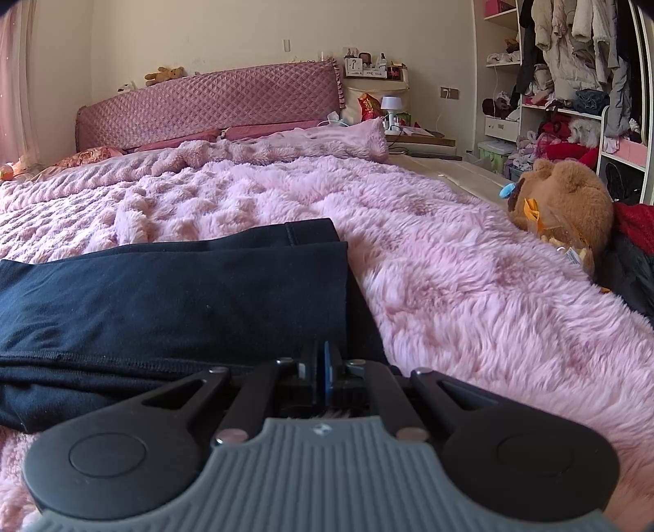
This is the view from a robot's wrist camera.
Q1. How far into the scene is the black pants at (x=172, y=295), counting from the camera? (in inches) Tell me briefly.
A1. The distance from the camera to the black pants at (x=172, y=295) is 6.6 inches.

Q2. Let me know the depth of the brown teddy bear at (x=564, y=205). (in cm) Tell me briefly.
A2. From the lens, the brown teddy bear at (x=564, y=205) is about 31.8 centimetres away.

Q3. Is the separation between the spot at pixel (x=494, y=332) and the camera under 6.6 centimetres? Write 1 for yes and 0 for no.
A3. 0

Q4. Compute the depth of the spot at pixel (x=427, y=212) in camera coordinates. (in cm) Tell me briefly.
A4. Relative to the camera, the spot at pixel (x=427, y=212) sits at a depth of 30.2 centimetres.

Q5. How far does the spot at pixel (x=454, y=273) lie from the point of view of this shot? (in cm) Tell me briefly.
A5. The spot at pixel (x=454, y=273) has a depth from the camera of 18.6 centimetres.

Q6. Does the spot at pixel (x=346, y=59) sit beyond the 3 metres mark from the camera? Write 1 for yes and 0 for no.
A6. 0

